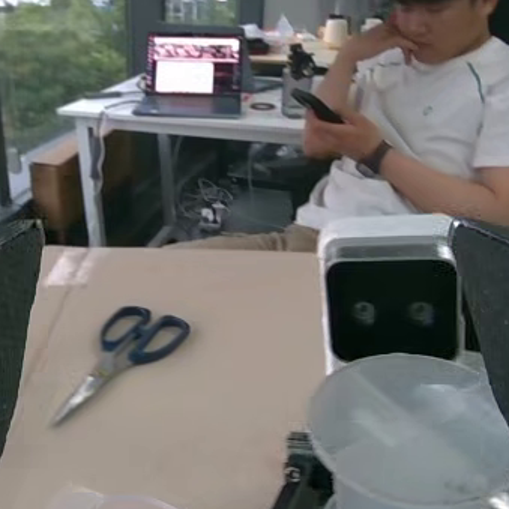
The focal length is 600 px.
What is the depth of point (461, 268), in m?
0.103
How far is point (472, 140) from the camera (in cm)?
104.9
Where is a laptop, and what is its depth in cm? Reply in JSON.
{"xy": [197, 68], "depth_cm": 171.4}
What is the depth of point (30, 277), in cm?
9.6
